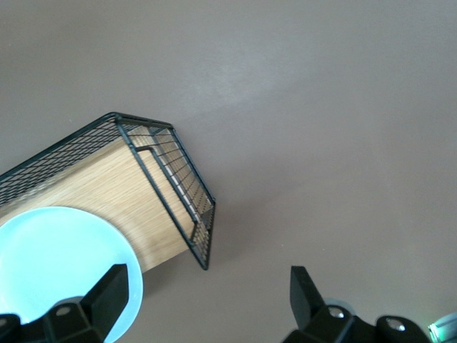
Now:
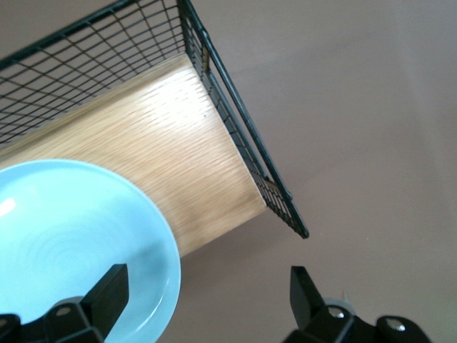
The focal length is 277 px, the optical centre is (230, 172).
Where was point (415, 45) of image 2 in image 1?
[364, 84]
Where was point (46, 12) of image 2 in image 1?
[55, 70]
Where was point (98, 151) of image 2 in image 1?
[85, 196]
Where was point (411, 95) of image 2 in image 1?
[361, 127]
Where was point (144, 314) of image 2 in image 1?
hidden
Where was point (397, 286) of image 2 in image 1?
[350, 290]
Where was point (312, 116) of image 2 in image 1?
[272, 147]
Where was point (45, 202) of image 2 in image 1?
[50, 232]
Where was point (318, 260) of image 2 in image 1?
[279, 266]
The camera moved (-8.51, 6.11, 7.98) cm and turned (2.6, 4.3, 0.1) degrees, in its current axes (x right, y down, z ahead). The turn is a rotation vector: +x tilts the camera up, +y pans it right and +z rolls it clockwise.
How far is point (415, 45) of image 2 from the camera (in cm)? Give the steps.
Same point in image 1: (364, 84)
Lens distortion: small
Corrected for the turn = (364, 84) rotated by (-2.6, -4.3, -0.1) degrees = (338, 100)
Disparity in x = 338 - 415 = -77 px
Pixels from centre = 338 - 230 = 108 px
Depth = (focal length * move right - pixels from centre * move ahead) / disparity = (277 * (-8.51) - 108 * 7.98) / (-77) = (-2357.27 - 861.84) / (-77) = -3219.11 / (-77) = 41.8 cm
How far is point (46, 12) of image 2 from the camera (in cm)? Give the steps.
Same point in image 1: (55, 70)
Lens distortion: small
Corrected for the turn = (55, 70) rotated by (-2.6, -4.3, -0.1) degrees = (27, 79)
Disparity in y = 79 - 12 = 67 px
Pixels from centre = 79 - 172 = -93 px
Depth = (focal length * move down - pixels from centre * move ahead) / disparity = (277 * 6.11 - (-93) * 7.98) / 67 = (1692.47 - (-742.14)) / 67 = 2434.61 / 67 = 36.3 cm
